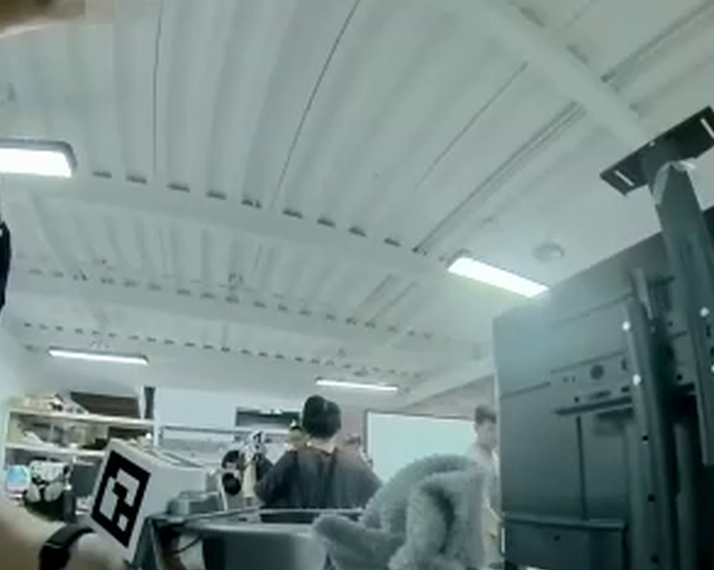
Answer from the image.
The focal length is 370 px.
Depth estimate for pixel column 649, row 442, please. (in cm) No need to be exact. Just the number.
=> 38
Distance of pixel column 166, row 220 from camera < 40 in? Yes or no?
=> no
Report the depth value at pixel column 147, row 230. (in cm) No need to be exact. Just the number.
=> 277
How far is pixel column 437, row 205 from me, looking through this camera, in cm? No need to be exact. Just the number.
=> 244
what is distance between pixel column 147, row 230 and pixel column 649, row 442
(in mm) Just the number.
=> 3177
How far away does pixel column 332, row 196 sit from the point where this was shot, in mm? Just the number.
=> 2452
